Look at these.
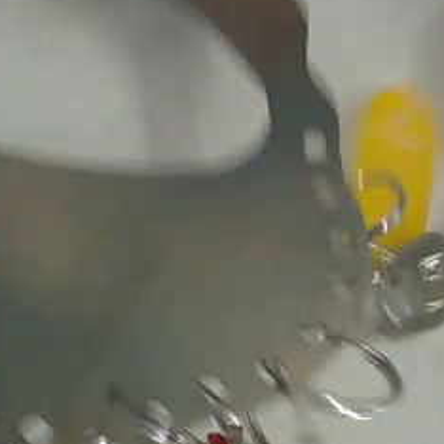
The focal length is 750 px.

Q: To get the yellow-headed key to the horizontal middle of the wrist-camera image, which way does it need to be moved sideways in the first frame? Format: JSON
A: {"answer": "left"}
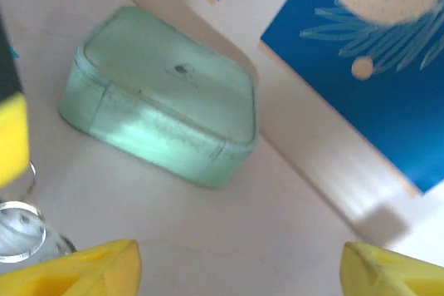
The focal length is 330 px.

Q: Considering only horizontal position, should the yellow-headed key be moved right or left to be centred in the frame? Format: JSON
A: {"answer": "right"}
